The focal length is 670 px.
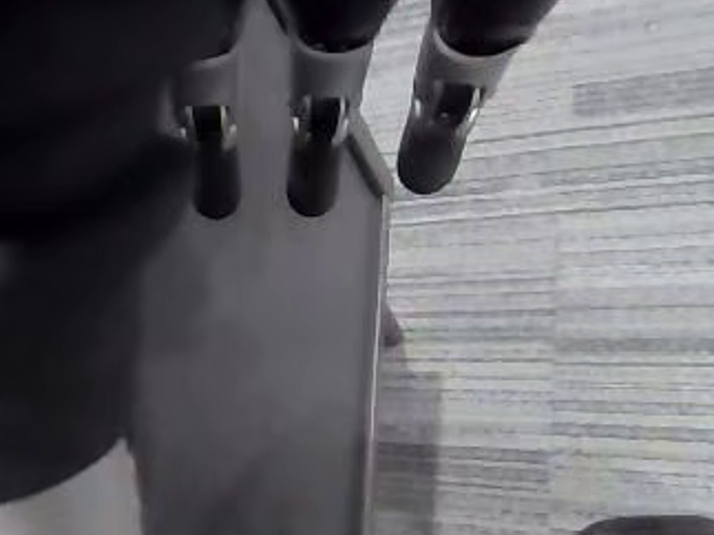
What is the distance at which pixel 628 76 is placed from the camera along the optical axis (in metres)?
0.681

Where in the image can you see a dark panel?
(259, 489)

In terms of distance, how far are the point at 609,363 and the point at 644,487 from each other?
10.3cm

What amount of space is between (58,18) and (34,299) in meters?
0.029

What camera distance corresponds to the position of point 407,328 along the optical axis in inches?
25.72

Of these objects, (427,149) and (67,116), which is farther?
(427,149)

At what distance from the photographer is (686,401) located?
57.6 cm

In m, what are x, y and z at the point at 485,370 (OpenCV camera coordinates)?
(0.112, 0.093, 0.624)

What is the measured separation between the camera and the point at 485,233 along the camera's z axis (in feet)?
2.191

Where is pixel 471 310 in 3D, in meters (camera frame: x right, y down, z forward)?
(0.102, 0.041, 0.646)

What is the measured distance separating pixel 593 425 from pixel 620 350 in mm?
66

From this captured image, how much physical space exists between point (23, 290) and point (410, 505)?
580mm

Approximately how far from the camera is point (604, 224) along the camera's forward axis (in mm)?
642

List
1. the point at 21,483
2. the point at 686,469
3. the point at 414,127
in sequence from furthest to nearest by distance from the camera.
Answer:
the point at 686,469 > the point at 414,127 > the point at 21,483

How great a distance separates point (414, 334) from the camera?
0.651 meters

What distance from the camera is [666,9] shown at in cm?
69.1

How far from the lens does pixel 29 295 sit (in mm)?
60

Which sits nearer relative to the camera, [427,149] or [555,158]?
[427,149]
